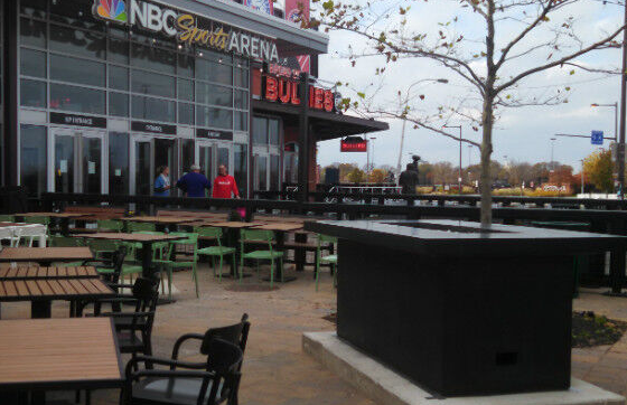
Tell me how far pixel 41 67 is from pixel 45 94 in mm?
728

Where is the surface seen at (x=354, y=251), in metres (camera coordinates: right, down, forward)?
(0.31, 0.37, 5.36)

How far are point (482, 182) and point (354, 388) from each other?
87.9 inches

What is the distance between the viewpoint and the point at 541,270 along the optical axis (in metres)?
4.25

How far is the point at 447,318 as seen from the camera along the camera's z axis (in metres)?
4.07

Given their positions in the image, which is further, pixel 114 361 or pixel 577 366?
pixel 577 366

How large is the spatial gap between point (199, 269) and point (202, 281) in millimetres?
1525

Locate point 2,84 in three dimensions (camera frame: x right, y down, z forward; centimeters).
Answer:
(-776, -295, 1762)

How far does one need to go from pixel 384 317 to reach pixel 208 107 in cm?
2048

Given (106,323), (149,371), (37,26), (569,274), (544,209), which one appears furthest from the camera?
(37,26)

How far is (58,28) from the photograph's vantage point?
1915cm

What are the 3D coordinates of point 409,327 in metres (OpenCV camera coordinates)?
(0.60, 0.79, 4.44)

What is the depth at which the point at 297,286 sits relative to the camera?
10.0m

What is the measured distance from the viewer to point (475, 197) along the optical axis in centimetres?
1662

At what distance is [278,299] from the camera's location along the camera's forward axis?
889 centimetres

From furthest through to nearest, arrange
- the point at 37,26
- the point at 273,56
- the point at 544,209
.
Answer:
the point at 273,56 > the point at 37,26 > the point at 544,209

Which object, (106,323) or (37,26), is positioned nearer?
(106,323)

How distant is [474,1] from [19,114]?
47.5ft

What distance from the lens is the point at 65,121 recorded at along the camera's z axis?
18.8 m

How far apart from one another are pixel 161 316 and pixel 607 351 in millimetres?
4460

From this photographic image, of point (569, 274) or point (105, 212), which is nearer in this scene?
point (569, 274)

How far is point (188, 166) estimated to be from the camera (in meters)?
23.4

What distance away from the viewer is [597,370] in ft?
17.7
